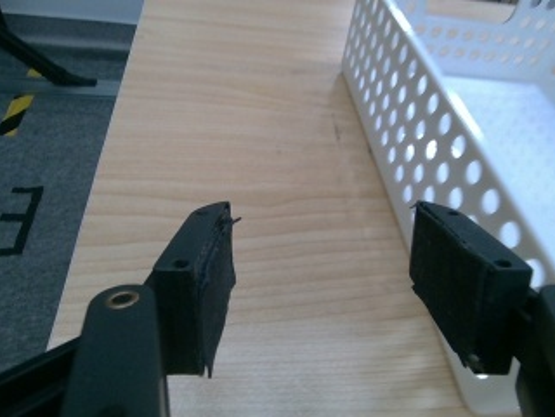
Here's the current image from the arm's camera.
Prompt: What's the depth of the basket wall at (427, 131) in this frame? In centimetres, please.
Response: 18.2 cm

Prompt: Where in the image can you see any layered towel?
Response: no layered towel in this image

